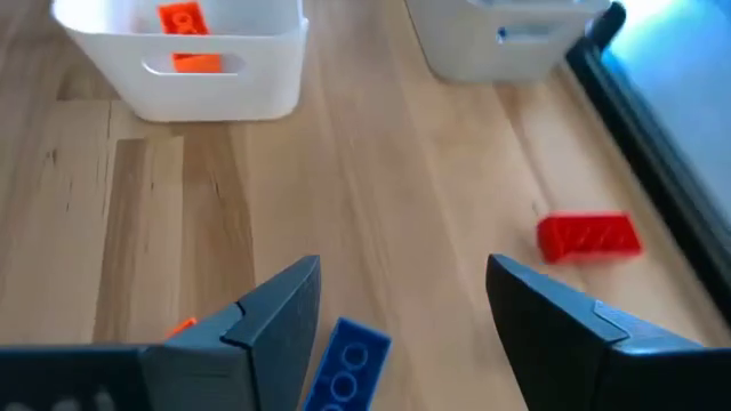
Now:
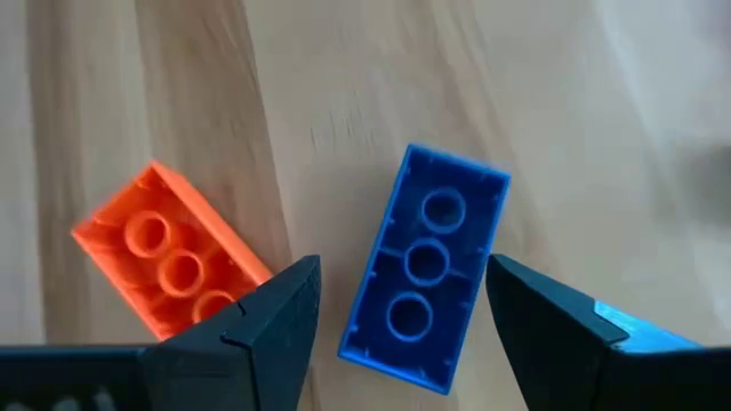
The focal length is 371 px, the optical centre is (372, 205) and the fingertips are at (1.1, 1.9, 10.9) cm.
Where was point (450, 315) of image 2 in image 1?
out of view
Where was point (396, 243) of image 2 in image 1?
[328, 374]
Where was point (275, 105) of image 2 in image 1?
[263, 263]
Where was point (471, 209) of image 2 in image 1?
[370, 355]
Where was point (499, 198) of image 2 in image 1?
[385, 350]
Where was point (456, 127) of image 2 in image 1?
[367, 303]
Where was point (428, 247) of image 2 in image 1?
[345, 377]
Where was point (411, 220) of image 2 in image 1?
[337, 361]
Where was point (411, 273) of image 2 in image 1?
[335, 392]
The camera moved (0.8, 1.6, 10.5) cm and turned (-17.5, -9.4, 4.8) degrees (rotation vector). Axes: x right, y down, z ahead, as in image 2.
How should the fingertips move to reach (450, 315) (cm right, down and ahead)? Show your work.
Same point in image 1: out of view, so can't triangulate
Depth ~ 10.5 cm
Right of the camera = (x - centre x) * depth / focal length = (450 - 372) * 10.5 / 371 = 2.2 cm
Down from the camera = (y - centre y) * depth / focal length = (315 - 205) * 10.5 / 371 = 3.1 cm
From the fingertips = (right, down, depth) - fingertips = (2.2, 3.1, 10.5) - (1.1, 1.9, 10.9) = (1.1, 1.2, -0.4) cm
Would the fingertips close on that exact spot? maybe
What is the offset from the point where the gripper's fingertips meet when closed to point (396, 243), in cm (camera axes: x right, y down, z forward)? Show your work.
Same point in image 1: (328, 374)
Lens distortion: small
Without the rotation = (328, 374) rotated by (17.5, 9.4, -4.8) degrees = (399, 250)
Parallax in y = 250 - 243 = 7 px, too small to triangulate
Depth ~ 11.0 cm
Right of the camera = (x - centre x) * depth / focal length = (396 - 372) * 11.0 / 371 = 0.7 cm
Down from the camera = (y - centre y) * depth / focal length = (243 - 205) * 11.0 / 371 = 1.1 cm
From the fingertips = (right, down, depth) - fingertips = (0.7, 1.1, 11.0) - (1.1, 1.9, 10.9) = (-0.4, -0.8, 0.1) cm
Would the fingertips close on that exact spot? yes
